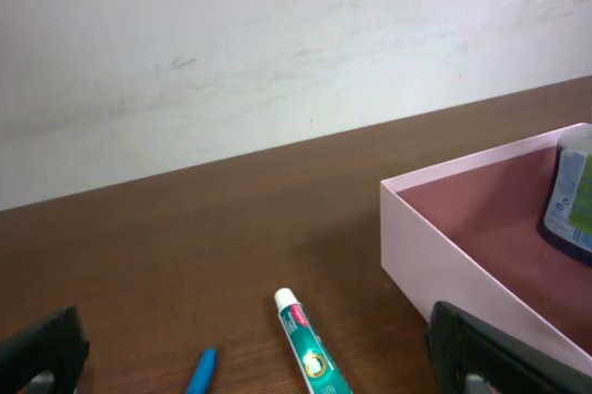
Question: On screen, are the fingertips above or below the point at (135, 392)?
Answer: Above

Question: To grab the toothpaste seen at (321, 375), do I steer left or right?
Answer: Right

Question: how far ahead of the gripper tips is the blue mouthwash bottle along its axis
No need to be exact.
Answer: 0.18 m

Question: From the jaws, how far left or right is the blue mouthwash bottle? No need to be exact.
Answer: Right: 0.25 m

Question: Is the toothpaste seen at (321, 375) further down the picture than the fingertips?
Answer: Yes

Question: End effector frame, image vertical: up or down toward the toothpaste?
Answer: Down

